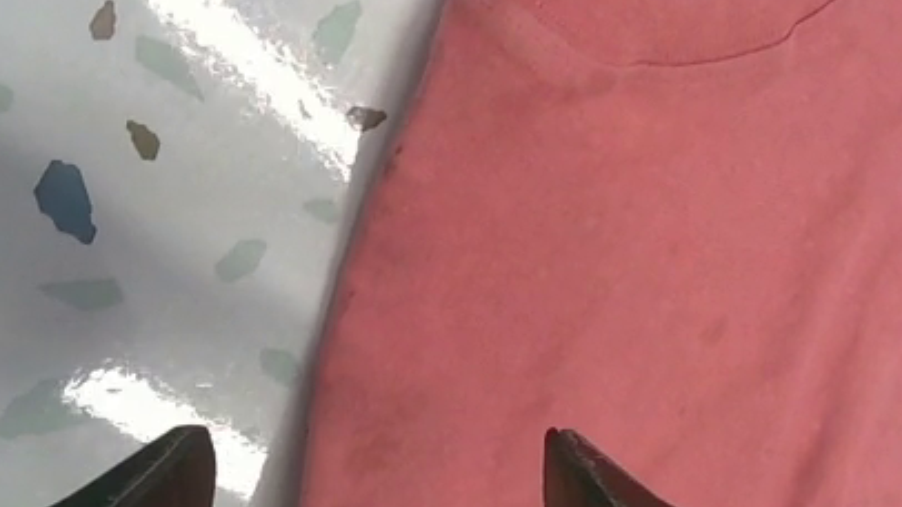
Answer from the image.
Q: Are my fingertips within 7cm of the cloth seen at (747, 194)? Answer yes or no.
A: no
